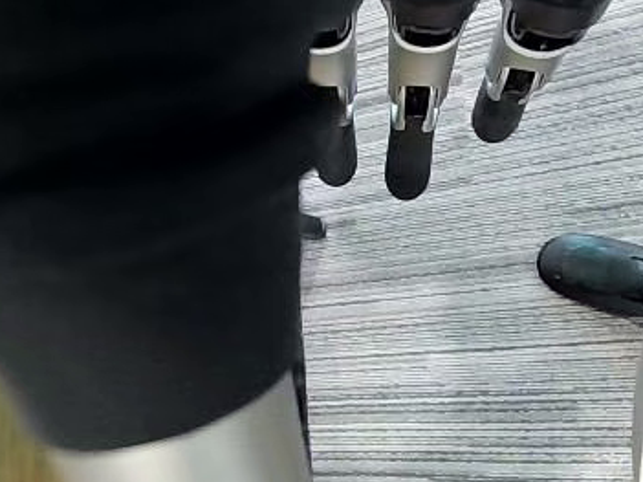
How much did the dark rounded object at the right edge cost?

The photo can't show what it cost.

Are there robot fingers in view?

Yes, there are.

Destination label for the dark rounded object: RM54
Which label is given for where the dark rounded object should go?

RM54

Am I right that the point at x=532, y=372 is closer to the camera than the spot at pixel x=273, y=319, or not? Write 1 for yes and 0 for no.

0

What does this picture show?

A close view from a robot's wrist shows dark-tipped metallic fingers over a grey streaked surface, with a large black part filling much of the left side and a dark rounded object at the right.

How much distance separates the camera from the spot at pixel x=508, y=191 (inches)?

22.2 inches

How far back from the lens is the spot at pixel x=438, y=273 (inches)?

23.4 inches

